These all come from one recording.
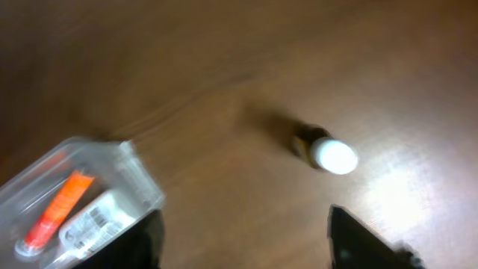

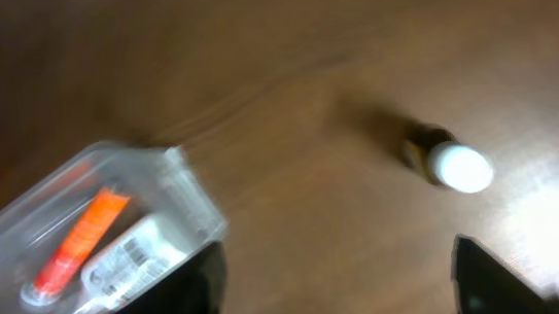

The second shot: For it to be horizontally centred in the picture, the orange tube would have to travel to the right.
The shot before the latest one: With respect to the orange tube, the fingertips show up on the right side of the frame.
